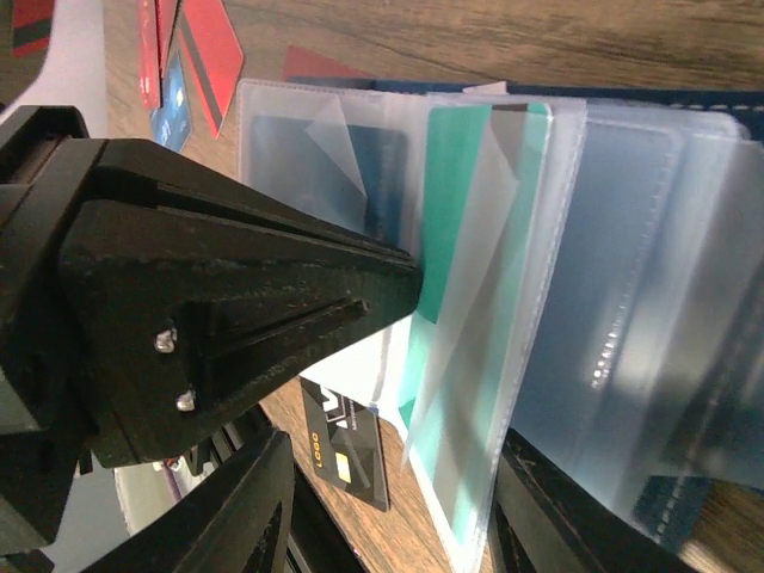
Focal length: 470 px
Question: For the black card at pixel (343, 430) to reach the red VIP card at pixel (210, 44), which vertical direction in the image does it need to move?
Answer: Up.

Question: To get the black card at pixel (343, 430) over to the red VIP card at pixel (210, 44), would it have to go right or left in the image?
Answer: Left.

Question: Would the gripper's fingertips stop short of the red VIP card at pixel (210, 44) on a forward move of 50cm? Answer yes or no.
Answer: No.

